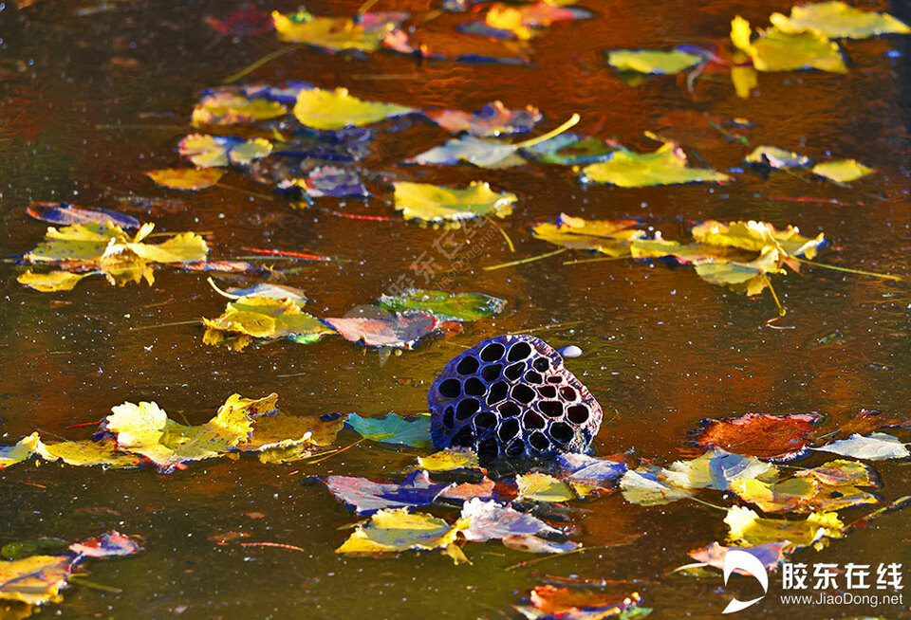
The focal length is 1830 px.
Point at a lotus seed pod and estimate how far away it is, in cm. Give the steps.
Pixel: (512, 402)
Opposite edges: (429, 392), (600, 411)
Size in the image = √((600 − 429)² + (411 − 392)²) = 172 px
Physical size ≈ 8.8 cm
Depth = focal length × physical size ÷ size in the image = 1830 × 8.8 ÷ 172 = 93.6 cm
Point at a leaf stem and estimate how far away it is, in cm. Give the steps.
Pixel: (849, 270)
Opposite edges: (790, 257), (903, 280)
Size in the image = √((903 − 790)² + (280 − 257)²) = 115 px
Physical size ≈ 7.0 cm
Depth = focal length × physical size ÷ size in the image = 1830 × 7.0 ÷ 115 = 111.4 cm
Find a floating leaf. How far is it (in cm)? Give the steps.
Pixel: (650, 169)
Opposite edges: (582, 169), (728, 176)
Size in the image = √((728 − 582)² + (176 − 169)²) = 146 px
Physical size ≈ 10.0 cm
Depth = focal length × physical size ÷ size in the image = 1830 × 10.0 ÷ 146 = 125.3 cm
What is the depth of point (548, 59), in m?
1.48
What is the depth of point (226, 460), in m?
0.94
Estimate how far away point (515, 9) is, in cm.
159.1
